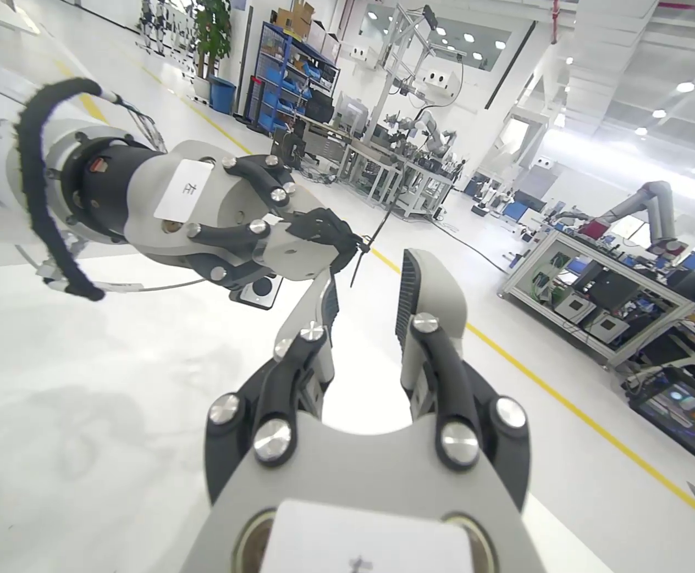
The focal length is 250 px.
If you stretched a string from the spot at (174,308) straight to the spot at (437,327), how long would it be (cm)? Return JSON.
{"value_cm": 42.5}
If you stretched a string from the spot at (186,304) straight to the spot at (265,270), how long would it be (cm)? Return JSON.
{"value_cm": 33.2}
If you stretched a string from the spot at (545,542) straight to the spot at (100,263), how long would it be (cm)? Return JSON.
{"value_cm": 74.1}
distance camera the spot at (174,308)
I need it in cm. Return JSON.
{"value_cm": 39.5}
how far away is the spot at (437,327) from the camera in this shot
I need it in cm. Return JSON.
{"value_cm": 8.3}
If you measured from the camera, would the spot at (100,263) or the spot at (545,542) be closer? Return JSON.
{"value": "spot at (545,542)"}
